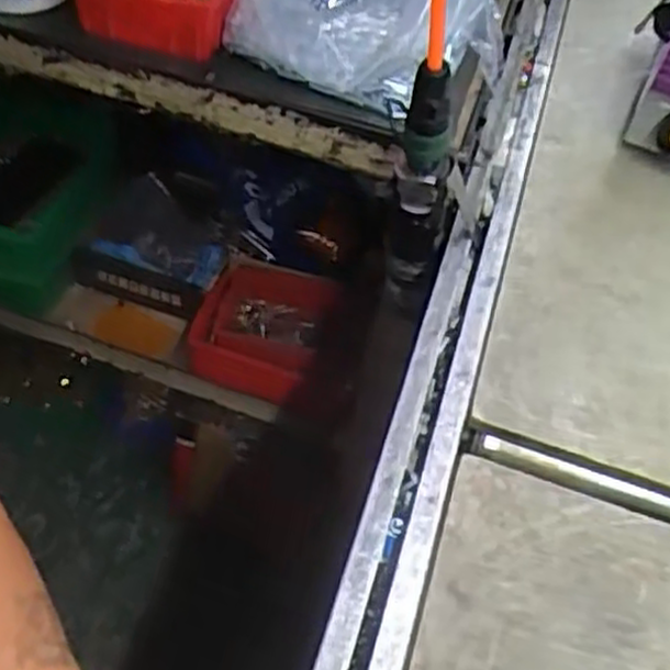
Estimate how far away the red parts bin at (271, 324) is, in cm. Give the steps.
Edge pixels: (281, 268), (235, 391)
Real span ≈ 15.0 cm
Span in pixels = √((281 - 235)² + (391 - 268)²) = 131 px
Focal length ≈ 820 px
Distance from the camera = focal length · real span / span in pixels = 820 · 15.0 / 131 = 93.9 cm
